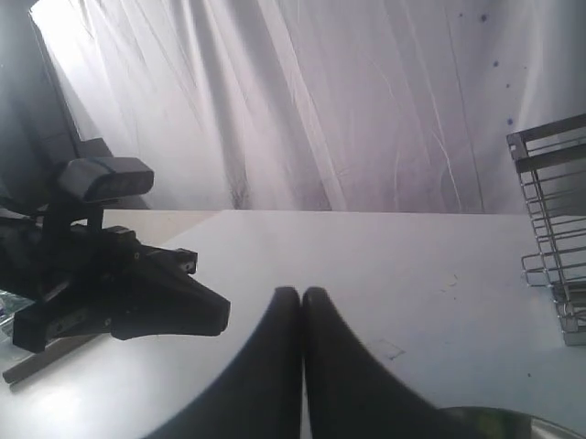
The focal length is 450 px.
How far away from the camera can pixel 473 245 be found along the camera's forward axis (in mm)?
753

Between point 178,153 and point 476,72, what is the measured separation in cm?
107.6

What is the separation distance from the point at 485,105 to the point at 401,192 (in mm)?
276

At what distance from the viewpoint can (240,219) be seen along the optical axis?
46.89 inches

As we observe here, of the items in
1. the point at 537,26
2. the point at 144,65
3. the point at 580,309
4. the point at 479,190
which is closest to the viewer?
the point at 580,309

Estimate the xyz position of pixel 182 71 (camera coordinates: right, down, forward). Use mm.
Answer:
(-340, -402, 1414)

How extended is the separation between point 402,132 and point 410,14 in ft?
0.78

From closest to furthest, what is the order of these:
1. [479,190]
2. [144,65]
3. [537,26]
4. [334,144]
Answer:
1. [537,26]
2. [479,190]
3. [334,144]
4. [144,65]

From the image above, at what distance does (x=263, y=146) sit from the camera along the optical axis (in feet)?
4.32

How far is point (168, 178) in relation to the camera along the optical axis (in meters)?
1.70

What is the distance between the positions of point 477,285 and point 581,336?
0.516 ft

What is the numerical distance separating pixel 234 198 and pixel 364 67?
0.70 metres

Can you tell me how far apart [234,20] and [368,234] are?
67.4cm

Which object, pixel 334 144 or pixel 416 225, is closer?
pixel 416 225

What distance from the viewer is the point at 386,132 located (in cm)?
100.9

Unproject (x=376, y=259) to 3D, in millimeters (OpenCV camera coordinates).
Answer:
(148, 103, 789)

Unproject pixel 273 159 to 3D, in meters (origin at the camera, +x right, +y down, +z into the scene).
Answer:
(-0.054, -0.119, 1.311)

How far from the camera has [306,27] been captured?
1038mm

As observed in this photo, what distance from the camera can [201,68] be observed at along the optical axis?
1.35m

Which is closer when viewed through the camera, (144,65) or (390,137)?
(390,137)

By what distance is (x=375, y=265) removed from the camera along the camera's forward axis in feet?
2.52

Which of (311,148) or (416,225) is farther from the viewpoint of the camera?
(311,148)

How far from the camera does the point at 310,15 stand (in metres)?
1.01
